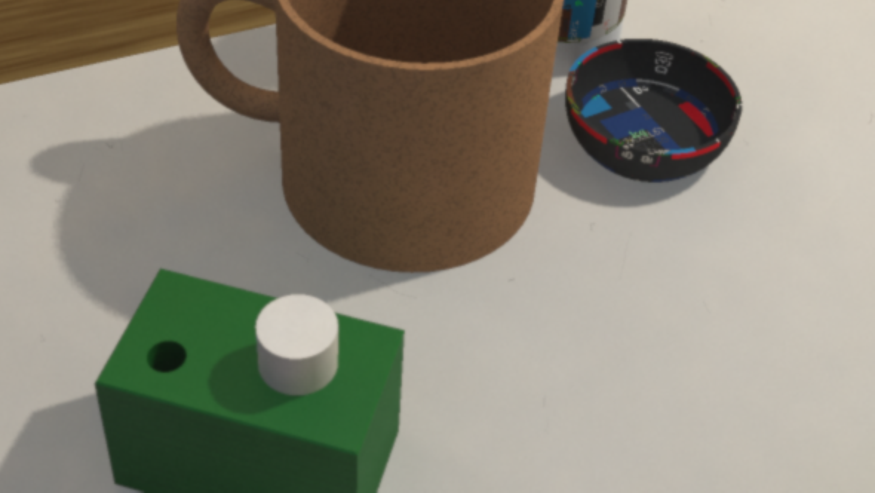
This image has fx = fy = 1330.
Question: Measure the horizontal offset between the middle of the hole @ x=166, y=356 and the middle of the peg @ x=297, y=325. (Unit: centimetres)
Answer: 3.1

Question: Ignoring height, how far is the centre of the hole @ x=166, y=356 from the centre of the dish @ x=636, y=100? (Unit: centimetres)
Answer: 18.8

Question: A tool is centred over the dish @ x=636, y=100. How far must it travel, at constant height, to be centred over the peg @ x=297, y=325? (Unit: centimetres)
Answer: 16.7

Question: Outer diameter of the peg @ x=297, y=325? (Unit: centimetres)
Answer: 1.9

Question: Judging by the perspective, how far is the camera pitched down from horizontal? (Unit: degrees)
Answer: 48

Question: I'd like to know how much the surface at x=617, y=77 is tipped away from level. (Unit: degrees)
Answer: 63

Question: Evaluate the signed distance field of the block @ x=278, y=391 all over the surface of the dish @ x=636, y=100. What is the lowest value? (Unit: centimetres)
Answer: 11.5

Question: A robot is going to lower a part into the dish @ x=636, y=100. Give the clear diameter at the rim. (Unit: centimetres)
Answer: 5.3

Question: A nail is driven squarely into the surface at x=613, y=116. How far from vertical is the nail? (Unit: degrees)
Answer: 0

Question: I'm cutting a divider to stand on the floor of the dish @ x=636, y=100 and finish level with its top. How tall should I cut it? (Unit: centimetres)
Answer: 1.6

